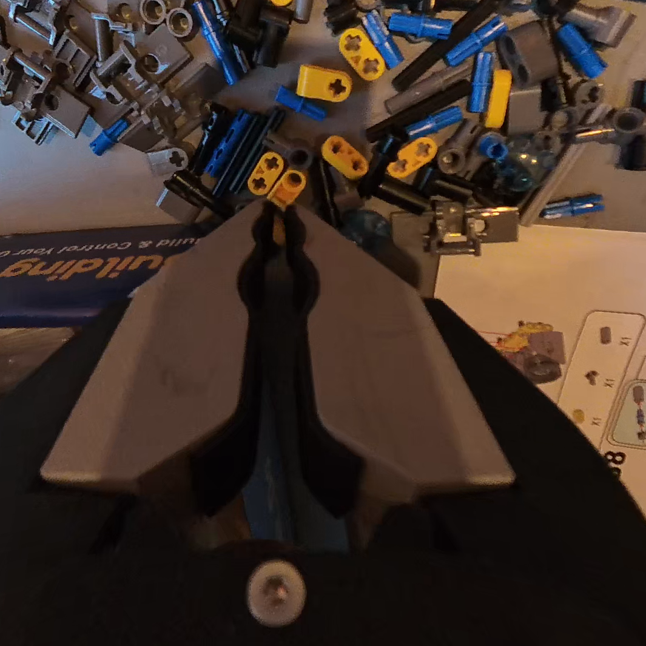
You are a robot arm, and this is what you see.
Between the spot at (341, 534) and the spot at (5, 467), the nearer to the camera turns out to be the spot at (5, 467).
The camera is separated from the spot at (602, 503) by 2.7 inches.
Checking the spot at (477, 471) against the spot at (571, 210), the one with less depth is the spot at (477, 471).
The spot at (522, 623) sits 2.2 inches from the camera.
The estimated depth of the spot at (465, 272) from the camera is 6.6 inches.
